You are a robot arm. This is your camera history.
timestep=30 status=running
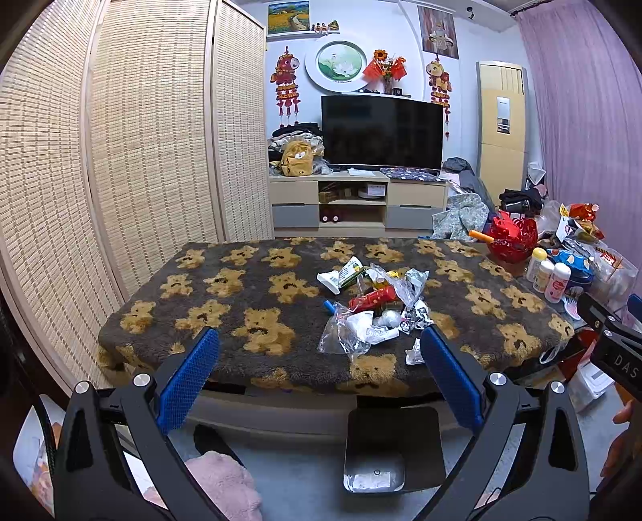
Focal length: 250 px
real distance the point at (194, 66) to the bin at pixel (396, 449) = 4.1 feet.
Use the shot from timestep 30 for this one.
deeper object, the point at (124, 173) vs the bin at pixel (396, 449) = The point at (124, 173).
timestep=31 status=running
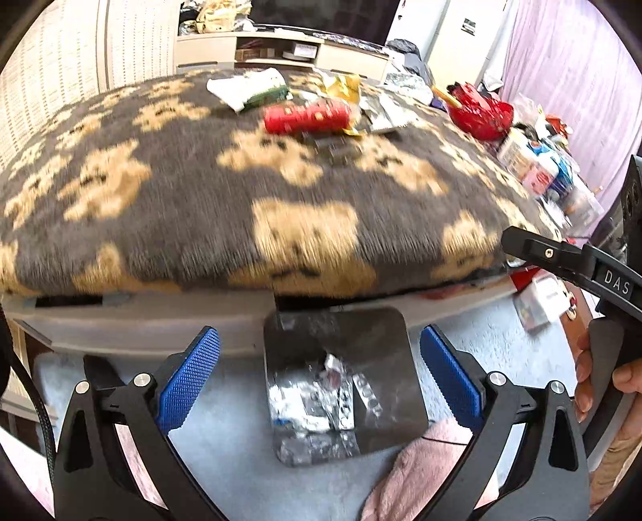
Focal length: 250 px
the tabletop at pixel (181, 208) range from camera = 0.5 feet.
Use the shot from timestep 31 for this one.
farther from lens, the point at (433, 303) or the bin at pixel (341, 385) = The point at (433, 303).
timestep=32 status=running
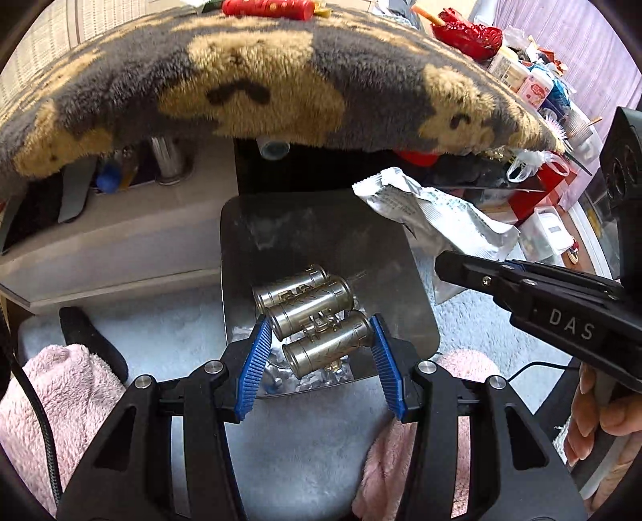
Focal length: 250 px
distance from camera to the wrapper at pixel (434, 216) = 0.4 feet.
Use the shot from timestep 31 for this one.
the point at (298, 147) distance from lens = 0.8 feet.
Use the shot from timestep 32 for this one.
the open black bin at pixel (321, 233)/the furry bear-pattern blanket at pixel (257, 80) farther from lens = The open black bin.
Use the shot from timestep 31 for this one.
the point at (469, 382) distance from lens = 0.2 feet.
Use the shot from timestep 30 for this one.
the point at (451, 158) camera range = 6.3 feet.
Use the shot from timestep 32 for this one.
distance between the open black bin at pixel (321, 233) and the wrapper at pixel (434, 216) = 0.4 feet.
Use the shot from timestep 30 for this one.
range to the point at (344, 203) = 6.0 feet.
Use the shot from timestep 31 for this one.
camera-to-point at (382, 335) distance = 1.0 feet.
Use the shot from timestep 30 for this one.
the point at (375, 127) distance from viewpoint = 6.1 feet.
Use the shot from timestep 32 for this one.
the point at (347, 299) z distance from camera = 0.4 feet.
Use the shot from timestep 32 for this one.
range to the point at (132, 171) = 0.7 feet.
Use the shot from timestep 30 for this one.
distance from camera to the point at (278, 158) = 6.0 feet.
